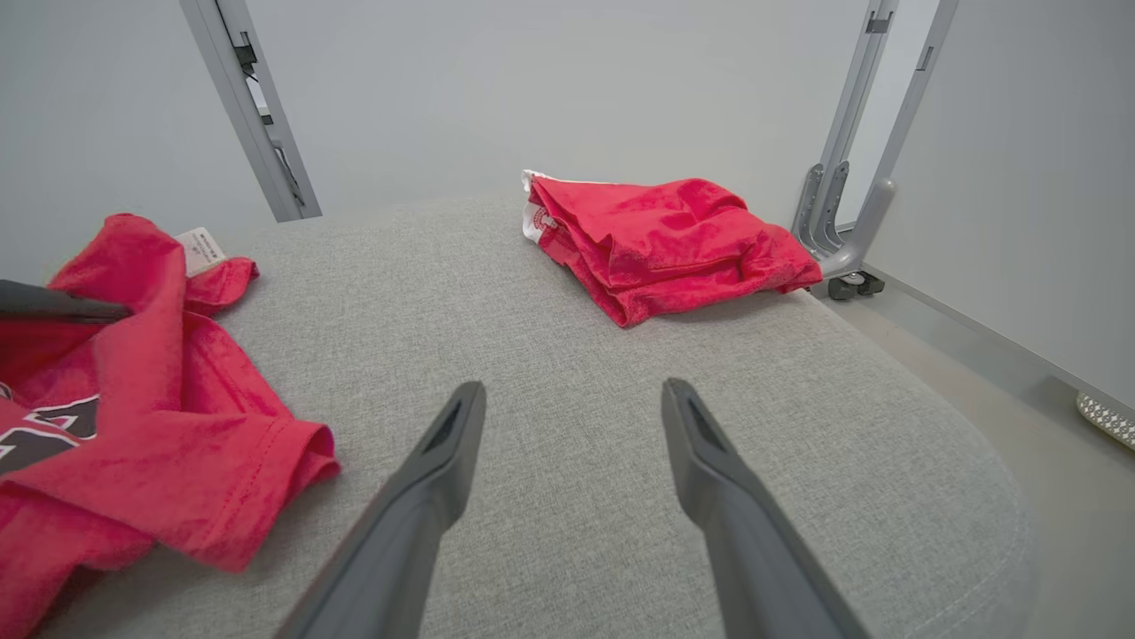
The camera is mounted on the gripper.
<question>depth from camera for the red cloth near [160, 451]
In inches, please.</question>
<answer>6.0</answer>
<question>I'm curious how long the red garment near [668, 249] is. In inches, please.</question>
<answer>7.6</answer>
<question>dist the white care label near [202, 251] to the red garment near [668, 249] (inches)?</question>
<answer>12.6</answer>
